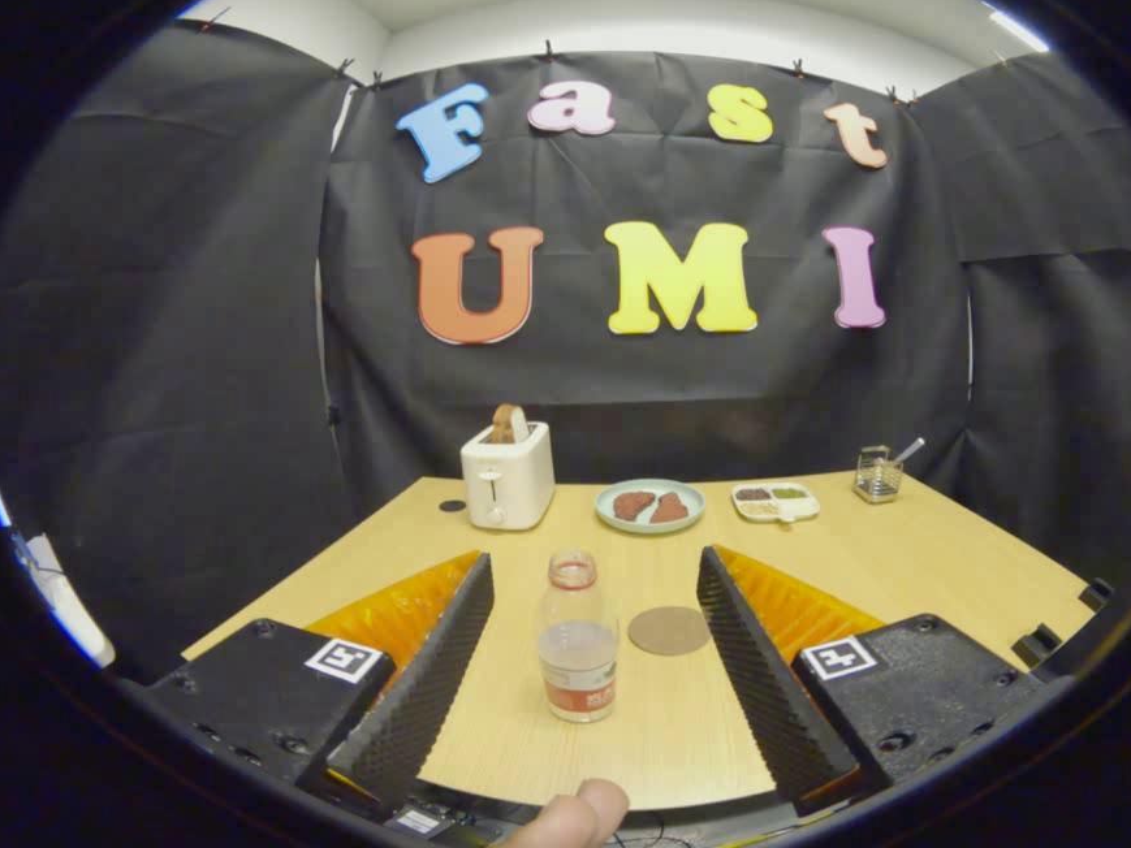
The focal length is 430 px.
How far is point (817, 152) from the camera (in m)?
0.889
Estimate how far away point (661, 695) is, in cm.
29.8
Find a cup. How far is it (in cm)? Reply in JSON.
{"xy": [877, 479], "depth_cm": 69.7}
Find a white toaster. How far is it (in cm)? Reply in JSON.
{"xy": [508, 468], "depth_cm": 65.6}
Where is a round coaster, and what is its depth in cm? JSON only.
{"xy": [669, 628], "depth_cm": 40.5}
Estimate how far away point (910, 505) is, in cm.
64.8
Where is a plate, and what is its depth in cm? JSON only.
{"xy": [652, 485], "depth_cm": 83.0}
